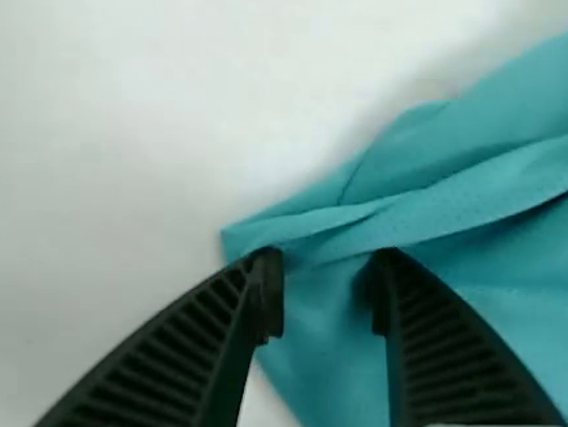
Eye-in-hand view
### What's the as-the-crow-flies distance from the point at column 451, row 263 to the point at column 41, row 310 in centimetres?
Approximately 9.3 centimeters.

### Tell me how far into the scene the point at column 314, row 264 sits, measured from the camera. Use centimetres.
Approximately 13.1 centimeters.

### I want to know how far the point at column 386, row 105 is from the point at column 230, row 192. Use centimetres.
Approximately 3.8 centimeters.

